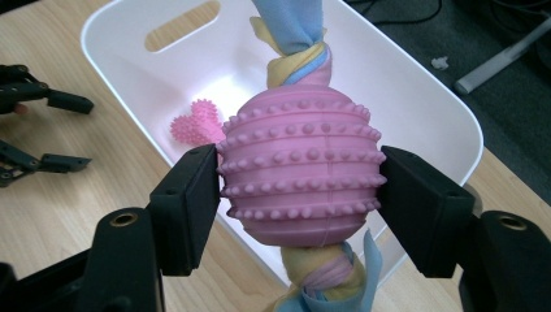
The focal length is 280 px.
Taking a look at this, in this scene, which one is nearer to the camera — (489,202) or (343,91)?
(343,91)

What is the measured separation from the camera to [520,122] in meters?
1.211

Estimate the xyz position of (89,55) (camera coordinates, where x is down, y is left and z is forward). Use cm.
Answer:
(-6.7, 12.4, 18.6)

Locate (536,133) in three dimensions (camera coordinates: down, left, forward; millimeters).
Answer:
(-96, -1115, 1199)

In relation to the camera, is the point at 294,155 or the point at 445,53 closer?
the point at 294,155

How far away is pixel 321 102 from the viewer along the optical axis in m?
0.084

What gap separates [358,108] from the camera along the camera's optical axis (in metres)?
0.089

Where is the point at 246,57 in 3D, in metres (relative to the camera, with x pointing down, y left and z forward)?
(-0.122, 0.036, 0.353)

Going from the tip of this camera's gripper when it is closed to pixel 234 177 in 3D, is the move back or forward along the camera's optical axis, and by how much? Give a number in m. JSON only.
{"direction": "back", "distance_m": 0.026}

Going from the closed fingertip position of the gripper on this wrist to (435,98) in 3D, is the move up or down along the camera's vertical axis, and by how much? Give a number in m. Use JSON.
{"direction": "up", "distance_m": 0.050}

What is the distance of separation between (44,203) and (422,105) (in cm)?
37.1

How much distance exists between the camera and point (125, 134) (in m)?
0.322

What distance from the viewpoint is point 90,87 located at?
339 mm

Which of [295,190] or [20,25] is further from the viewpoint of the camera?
[20,25]

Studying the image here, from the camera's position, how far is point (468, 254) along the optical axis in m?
0.069

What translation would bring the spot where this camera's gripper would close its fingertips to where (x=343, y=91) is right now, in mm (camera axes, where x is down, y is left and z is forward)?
(-71, -61, 173)

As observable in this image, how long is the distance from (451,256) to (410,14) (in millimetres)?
1611

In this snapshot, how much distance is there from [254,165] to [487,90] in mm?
1546

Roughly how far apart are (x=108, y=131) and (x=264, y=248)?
0.220m

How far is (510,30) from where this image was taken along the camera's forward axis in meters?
1.407

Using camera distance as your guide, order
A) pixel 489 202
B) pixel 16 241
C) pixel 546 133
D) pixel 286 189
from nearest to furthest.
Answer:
1. pixel 286 189
2. pixel 16 241
3. pixel 489 202
4. pixel 546 133

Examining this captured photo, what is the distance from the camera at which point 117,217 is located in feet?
0.218

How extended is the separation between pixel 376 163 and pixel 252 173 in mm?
39

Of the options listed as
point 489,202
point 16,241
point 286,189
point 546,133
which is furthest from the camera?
point 546,133

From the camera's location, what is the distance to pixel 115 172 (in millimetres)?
306

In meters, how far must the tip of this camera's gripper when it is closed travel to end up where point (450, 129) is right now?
0.165

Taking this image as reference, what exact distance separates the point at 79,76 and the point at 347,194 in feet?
1.263
